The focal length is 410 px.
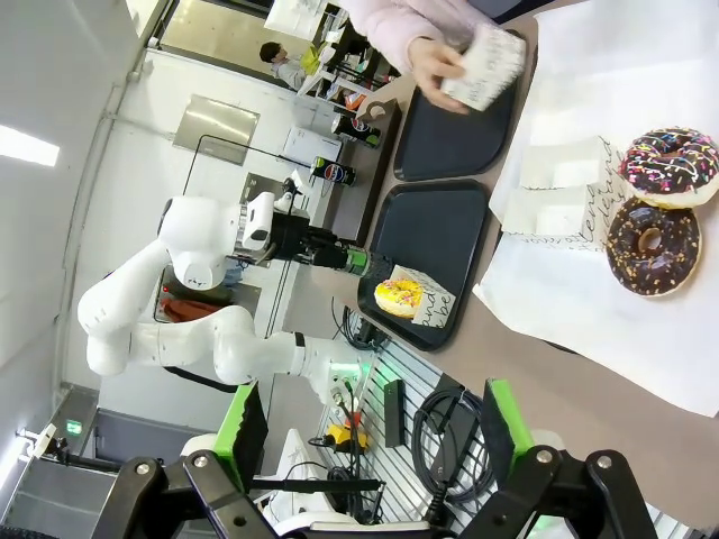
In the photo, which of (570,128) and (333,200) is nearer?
(570,128)

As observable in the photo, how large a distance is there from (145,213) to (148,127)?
98.0 centimetres

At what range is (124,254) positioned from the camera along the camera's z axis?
403.9 centimetres

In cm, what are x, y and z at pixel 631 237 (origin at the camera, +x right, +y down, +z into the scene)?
(23.8, -3.5, 29.9)

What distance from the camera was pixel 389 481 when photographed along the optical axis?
85.0 cm

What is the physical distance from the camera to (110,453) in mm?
3946

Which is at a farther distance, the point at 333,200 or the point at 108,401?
the point at 108,401

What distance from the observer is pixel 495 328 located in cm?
48.6

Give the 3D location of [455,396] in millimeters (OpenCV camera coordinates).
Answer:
(177, 221, 718)

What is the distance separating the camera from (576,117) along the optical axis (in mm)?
399

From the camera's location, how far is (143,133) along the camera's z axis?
388.8cm

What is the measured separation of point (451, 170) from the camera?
0.65 metres

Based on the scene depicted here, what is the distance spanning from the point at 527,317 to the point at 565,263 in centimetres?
7.2

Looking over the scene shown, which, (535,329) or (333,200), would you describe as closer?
(535,329)

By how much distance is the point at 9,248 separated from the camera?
2.51m

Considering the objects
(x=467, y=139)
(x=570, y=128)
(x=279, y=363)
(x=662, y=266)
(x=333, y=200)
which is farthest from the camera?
(x=333, y=200)

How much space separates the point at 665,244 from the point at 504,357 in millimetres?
240

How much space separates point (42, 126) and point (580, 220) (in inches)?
150.96

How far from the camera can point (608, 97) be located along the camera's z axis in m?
0.37

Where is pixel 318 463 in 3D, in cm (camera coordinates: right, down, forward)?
(-12.3, 54.4, 110.3)

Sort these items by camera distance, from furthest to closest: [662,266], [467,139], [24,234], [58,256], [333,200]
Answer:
1. [58,256]
2. [24,234]
3. [333,200]
4. [467,139]
5. [662,266]

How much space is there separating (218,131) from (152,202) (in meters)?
1.08

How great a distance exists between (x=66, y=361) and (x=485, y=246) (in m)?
5.16
